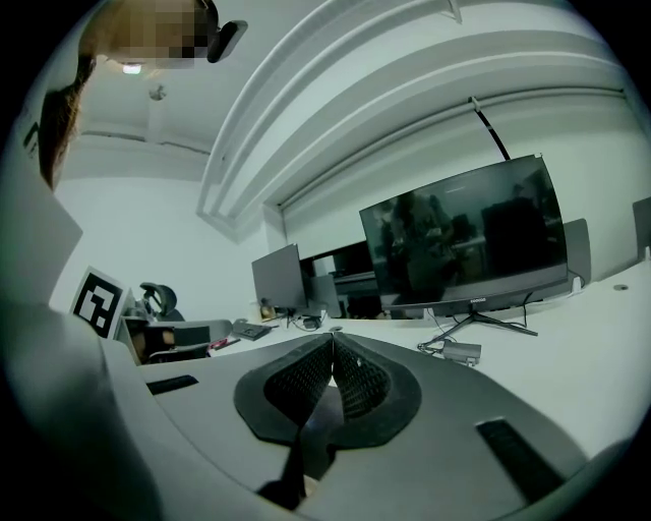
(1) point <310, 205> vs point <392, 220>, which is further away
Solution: Point <310, 205>.
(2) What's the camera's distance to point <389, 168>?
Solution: Roughly 0.82m.
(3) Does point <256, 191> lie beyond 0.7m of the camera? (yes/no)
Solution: Yes.
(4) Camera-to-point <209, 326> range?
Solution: Roughly 0.13m.
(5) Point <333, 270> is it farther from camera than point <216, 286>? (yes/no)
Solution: No.
